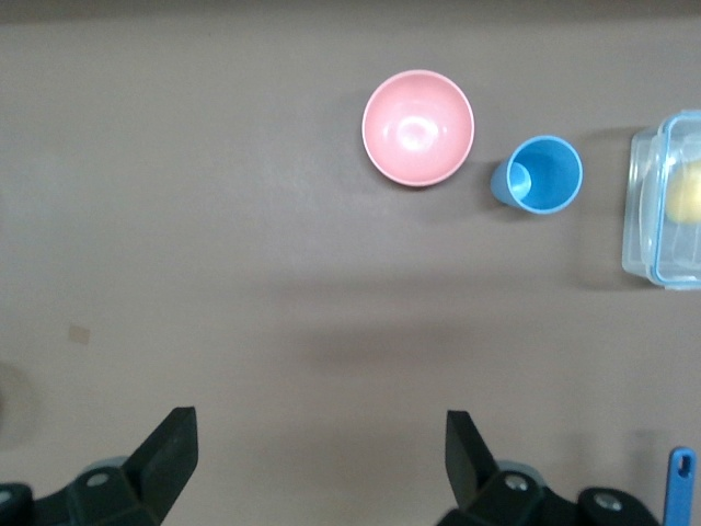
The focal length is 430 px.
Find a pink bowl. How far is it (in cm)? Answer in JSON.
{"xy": [417, 119], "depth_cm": 54.9}
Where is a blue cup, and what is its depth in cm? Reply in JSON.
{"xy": [539, 180], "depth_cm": 54.5}
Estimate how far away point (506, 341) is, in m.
0.591
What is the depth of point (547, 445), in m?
0.606
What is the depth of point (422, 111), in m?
0.544
